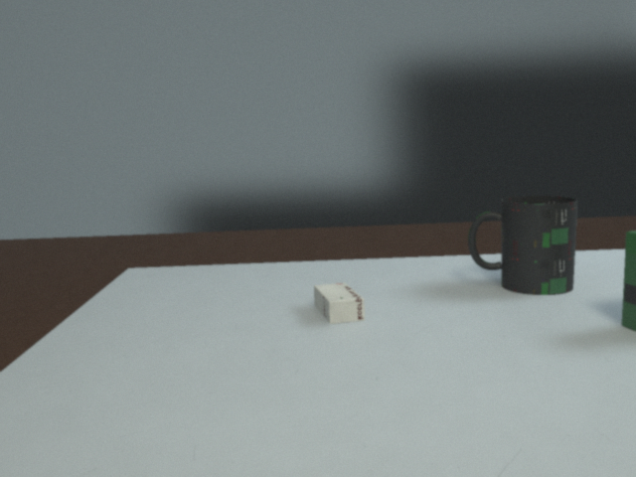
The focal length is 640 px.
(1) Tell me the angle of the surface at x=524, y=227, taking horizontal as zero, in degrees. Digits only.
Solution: 89
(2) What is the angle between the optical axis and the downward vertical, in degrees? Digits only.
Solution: 80
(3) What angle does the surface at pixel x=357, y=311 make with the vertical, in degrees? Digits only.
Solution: 0
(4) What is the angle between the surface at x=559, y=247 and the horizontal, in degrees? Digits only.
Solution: 89
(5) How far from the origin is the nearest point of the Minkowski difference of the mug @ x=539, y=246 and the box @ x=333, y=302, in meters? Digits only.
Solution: 0.175
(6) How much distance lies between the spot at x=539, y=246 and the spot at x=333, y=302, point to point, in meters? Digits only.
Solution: 0.268
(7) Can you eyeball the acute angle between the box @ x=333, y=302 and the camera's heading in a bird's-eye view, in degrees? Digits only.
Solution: 12
